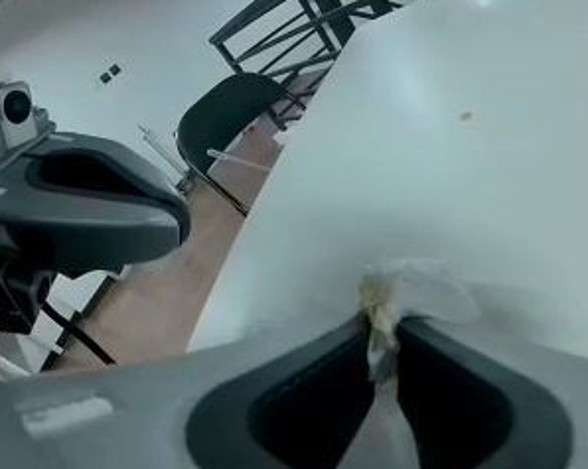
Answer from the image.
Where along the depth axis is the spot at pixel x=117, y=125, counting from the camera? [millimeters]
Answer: 2910
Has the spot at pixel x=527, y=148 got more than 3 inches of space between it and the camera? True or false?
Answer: true
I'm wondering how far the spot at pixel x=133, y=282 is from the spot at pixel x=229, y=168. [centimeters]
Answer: 144.3
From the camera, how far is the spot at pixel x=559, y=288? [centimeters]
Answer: 8.7
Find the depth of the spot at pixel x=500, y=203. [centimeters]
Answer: 12.4
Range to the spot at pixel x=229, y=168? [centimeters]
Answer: 302.8
